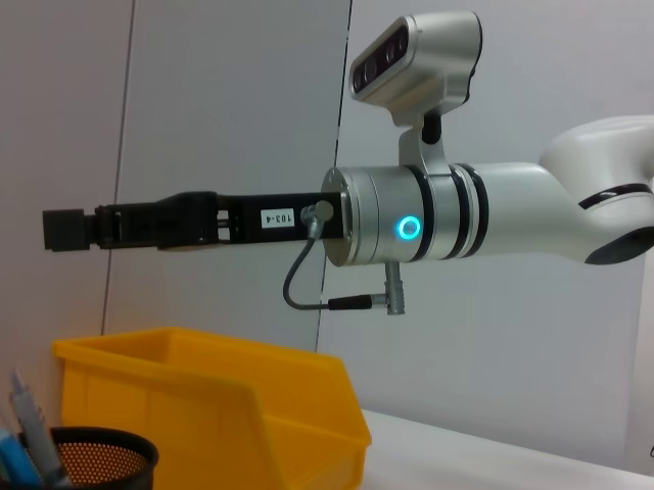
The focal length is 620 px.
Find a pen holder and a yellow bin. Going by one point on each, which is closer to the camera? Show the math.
Pen holder: at (100, 458), depth ≈ 33.8 cm
Yellow bin: at (239, 413), depth ≈ 40.6 cm
Depths: 33.8 < 40.6
Answer: pen holder
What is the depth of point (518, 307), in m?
0.773
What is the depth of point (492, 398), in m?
0.782
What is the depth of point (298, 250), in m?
0.820
